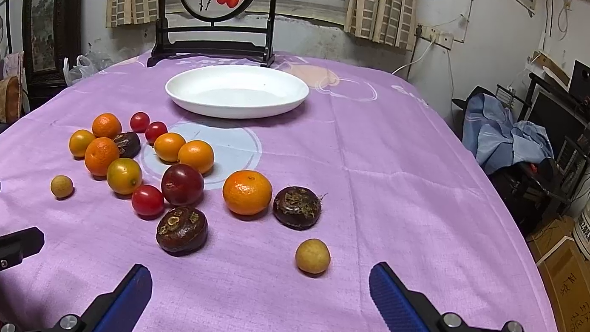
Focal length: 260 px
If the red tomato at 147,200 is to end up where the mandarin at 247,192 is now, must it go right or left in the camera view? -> right
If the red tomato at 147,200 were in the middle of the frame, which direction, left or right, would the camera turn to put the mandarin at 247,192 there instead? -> right
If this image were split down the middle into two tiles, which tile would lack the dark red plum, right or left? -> right
